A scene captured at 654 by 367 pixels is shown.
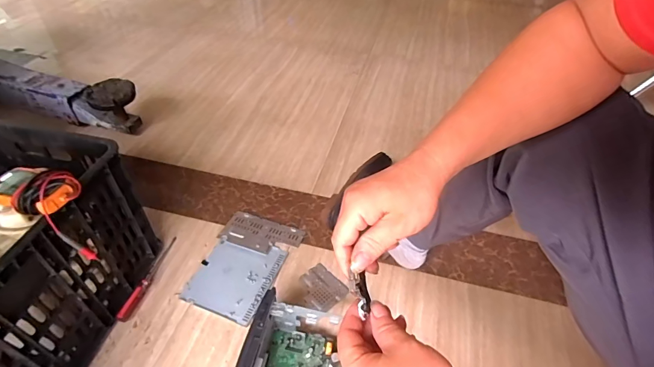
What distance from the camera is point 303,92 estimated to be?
1279 mm

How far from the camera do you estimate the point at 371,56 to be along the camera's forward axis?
1.487 meters

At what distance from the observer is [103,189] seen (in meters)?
0.625

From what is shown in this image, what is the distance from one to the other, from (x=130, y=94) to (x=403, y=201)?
94.4 centimetres

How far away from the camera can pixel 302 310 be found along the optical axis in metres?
0.612

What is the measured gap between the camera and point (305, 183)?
958 mm

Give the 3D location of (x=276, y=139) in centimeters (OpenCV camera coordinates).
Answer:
(-14.8, -12.8, 108.9)

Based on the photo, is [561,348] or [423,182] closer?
[423,182]

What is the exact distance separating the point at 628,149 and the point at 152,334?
76.9cm

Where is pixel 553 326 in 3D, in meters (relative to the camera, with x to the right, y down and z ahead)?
(0.422, 0.267, 0.688)

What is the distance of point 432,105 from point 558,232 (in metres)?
0.828

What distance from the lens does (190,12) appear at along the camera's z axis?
1.779 metres

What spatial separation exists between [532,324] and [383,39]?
4.123 feet

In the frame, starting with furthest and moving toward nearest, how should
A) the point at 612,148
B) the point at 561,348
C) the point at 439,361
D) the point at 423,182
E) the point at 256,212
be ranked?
the point at 256,212 → the point at 561,348 → the point at 612,148 → the point at 423,182 → the point at 439,361

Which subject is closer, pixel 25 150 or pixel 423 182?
pixel 423 182

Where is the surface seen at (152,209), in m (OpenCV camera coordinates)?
(-0.421, 0.063, 0.895)

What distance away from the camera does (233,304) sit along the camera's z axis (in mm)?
724

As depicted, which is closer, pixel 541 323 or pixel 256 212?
pixel 541 323

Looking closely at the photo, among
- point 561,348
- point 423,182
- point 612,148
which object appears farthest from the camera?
point 561,348

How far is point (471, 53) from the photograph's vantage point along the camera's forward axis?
1455 millimetres

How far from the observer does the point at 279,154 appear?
3.415 ft

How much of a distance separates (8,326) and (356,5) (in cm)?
189.2

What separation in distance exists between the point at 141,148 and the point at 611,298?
1.075 meters
